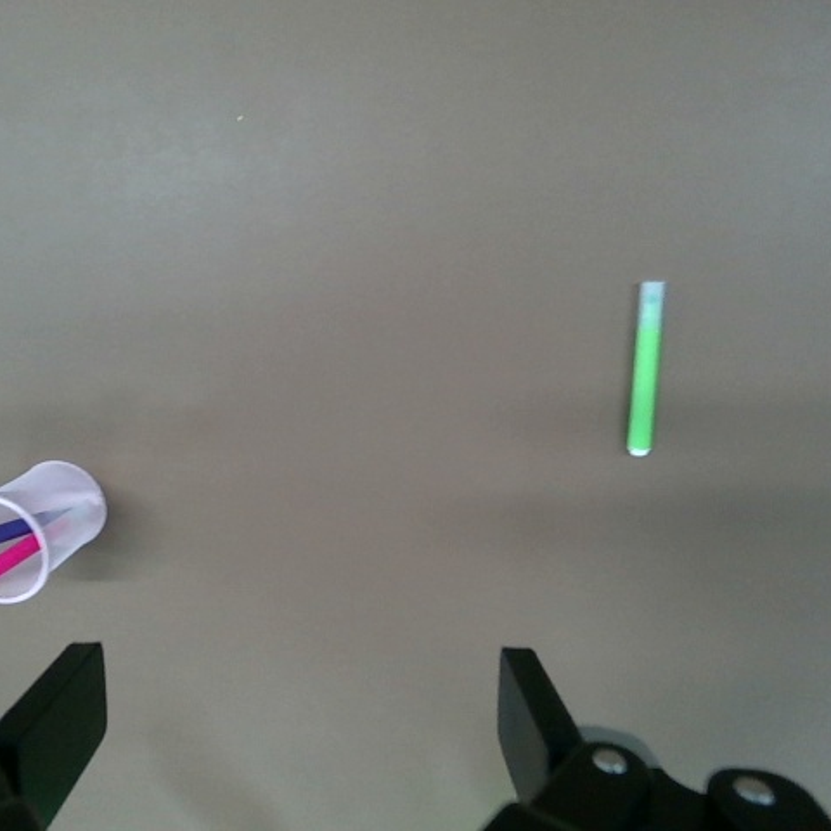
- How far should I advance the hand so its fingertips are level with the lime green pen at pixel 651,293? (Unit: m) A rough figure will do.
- Roughly 0.34 meters.
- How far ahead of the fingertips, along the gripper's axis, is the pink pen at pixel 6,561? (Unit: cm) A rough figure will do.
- Around 35 centimeters to go.
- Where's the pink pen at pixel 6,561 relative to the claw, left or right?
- Going by the photo, left.
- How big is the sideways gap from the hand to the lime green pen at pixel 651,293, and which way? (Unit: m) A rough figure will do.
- Approximately 0.23 meters right.
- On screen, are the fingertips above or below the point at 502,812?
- In the image, the fingertips are above the point at 502,812.
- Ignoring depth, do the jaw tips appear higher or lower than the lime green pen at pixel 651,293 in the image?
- In the image, the jaw tips appear lower than the lime green pen at pixel 651,293.
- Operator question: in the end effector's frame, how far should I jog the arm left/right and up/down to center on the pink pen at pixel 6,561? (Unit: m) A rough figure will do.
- The gripper should go 0.26 meters left and 0.09 meters down.
